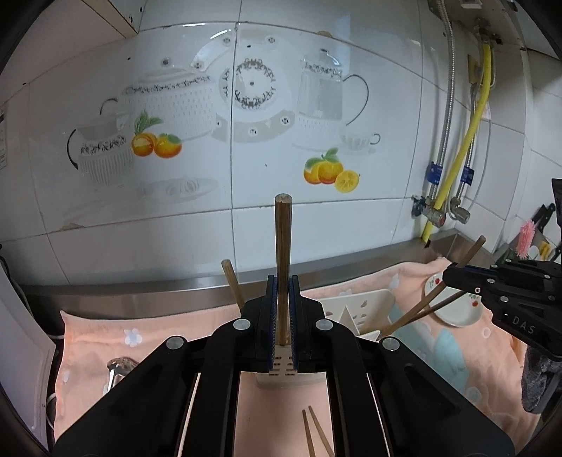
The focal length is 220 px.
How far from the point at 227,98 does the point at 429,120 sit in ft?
1.227

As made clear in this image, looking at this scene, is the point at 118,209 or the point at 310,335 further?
the point at 118,209

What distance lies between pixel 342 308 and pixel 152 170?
0.304 metres

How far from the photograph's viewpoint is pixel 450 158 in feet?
1.214

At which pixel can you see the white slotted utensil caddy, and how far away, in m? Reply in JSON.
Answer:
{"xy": [354, 309], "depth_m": 0.279}

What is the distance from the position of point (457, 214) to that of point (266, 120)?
0.486 m

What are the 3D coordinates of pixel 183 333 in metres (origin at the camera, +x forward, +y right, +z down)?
(0.298, -0.164, 0.174)

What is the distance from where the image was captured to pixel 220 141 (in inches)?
9.34

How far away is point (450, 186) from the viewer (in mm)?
384

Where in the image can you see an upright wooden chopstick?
[282,239]

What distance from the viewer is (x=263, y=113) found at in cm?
23.7

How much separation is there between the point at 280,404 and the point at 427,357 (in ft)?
0.940

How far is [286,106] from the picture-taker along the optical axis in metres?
0.241

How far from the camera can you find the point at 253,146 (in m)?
0.253

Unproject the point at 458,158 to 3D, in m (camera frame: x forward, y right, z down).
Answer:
(0.333, 0.376, -0.147)

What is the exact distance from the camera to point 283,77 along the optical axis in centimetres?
22.0

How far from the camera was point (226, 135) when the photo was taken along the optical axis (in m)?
0.236

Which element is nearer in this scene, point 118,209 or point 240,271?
point 118,209

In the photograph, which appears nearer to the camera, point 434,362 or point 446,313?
point 434,362
